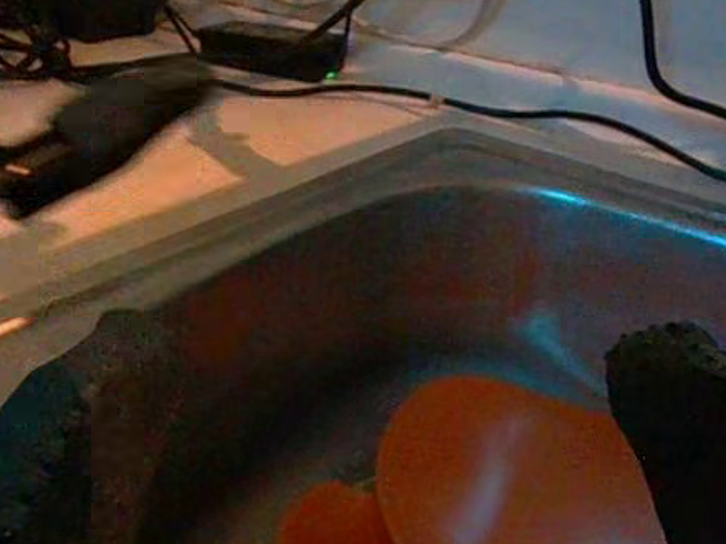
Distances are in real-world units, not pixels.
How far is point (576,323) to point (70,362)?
Approximately 39.4 centimeters.

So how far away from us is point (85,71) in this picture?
Approximately 57.6 centimeters.

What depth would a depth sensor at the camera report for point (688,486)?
Approximately 8.4 centimeters.

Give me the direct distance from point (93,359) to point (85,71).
Approximately 57.0 centimeters.

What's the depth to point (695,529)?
Approximately 8.3 centimeters.

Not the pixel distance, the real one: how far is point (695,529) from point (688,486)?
Approximately 0.5 centimeters.

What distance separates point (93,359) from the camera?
Approximately 7.9 centimeters.

